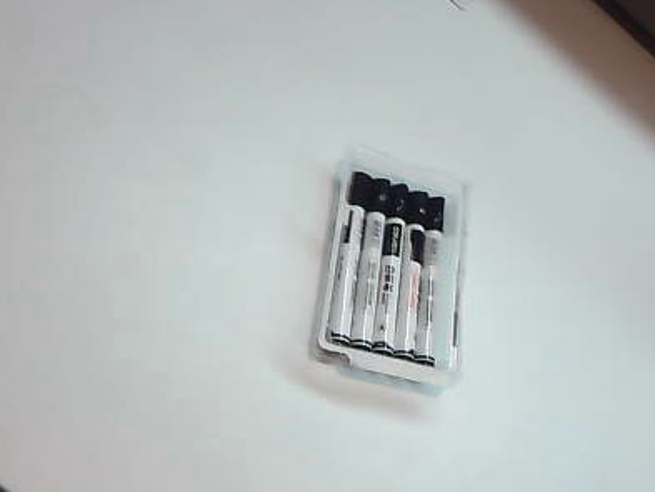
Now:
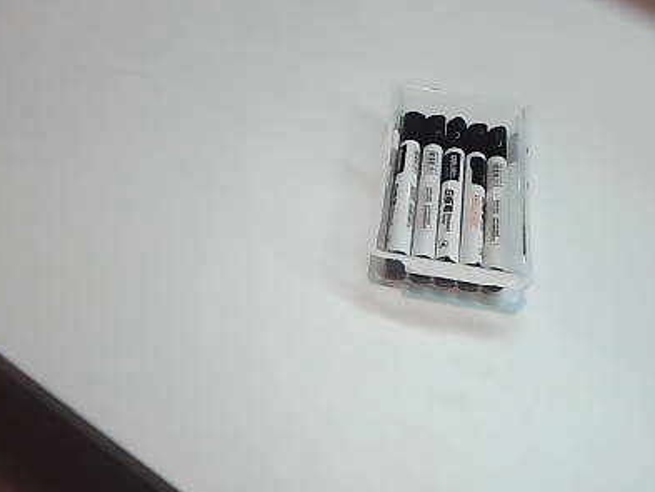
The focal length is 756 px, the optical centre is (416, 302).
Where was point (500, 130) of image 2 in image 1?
[439, 201]
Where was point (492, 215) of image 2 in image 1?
[427, 297]
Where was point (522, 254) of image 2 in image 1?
[452, 345]
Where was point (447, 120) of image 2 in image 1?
[391, 186]
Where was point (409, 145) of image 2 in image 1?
[354, 212]
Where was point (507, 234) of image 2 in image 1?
[439, 319]
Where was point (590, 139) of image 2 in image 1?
[516, 210]
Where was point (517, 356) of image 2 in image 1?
[437, 441]
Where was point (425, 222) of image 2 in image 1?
[366, 302]
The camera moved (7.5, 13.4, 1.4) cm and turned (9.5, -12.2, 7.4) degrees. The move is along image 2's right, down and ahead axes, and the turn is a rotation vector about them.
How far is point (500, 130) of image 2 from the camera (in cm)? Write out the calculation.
In image 1: (439, 201)
Lens distortion: small
With the camera's turn undone = (439, 201) rotated by (-9.5, 12.2, -7.4) degrees = (597, 313)
Parallax in y = 313 - 130 = 183 px
Pixels from centre = 313 - 302 = 11 px
Depth = (focal length * move down - pixels from centre * move ahead) / parallax = (756 * 13.4 - 11 * 1.4) / 183 = (10130.4 - 15.4) / 183 = 10115 / 183 = 55.3 cm
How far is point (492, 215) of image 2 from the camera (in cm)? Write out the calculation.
In image 1: (427, 297)
Lens distortion: small
With the camera's turn undone = (427, 297) rotated by (-9.5, 12.2, -7.4) degrees = (600, 413)
Parallax in y = 413 - 215 = 198 px
Pixels from centre = 413 - 302 = 111 px
Depth = (focal length * move down - pixels from centre * move ahead) / parallax = (756 * 13.4 - 111 * 1.4) / 198 = (10130.4 - 155.4) / 198 = 9975 / 198 = 50.4 cm
